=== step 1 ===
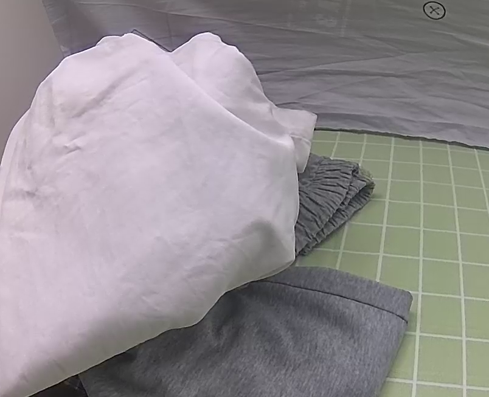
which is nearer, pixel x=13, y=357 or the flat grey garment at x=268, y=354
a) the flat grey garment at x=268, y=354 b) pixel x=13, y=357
b
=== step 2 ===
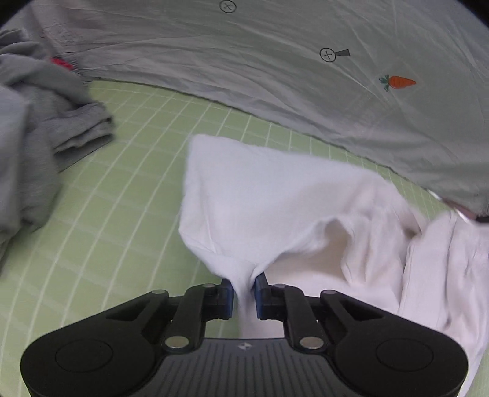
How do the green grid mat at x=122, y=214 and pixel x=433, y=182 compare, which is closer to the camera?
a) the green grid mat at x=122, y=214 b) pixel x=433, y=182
a
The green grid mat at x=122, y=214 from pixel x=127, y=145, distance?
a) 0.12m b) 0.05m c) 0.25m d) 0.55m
a
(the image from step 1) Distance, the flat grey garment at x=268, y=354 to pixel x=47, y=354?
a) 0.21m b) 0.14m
b
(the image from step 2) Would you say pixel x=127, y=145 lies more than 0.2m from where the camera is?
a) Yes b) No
a
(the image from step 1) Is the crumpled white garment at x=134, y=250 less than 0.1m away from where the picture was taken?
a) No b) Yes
a
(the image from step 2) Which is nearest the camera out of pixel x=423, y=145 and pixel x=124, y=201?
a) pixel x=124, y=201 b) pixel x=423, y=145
a
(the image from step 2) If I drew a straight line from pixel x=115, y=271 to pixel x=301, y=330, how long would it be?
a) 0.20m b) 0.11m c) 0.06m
a
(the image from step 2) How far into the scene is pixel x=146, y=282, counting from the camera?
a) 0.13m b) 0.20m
b
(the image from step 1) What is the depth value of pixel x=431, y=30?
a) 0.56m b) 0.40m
a
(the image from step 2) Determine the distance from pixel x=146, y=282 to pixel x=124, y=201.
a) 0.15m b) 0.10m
b
